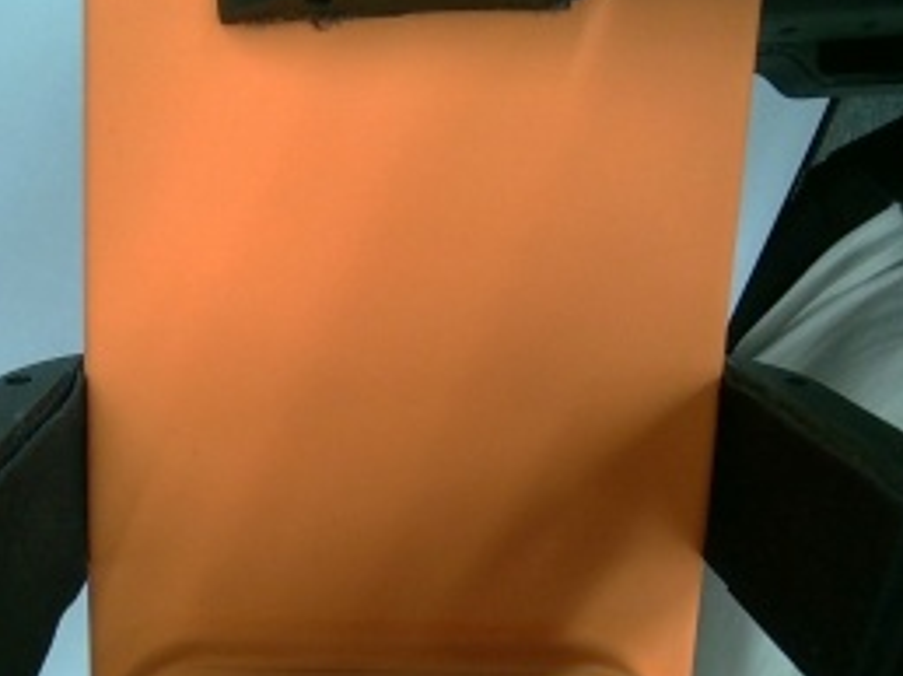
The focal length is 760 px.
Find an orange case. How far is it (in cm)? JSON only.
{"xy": [411, 215], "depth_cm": 8.1}
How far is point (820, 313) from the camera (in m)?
0.318
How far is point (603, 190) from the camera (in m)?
0.081
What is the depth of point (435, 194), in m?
0.081
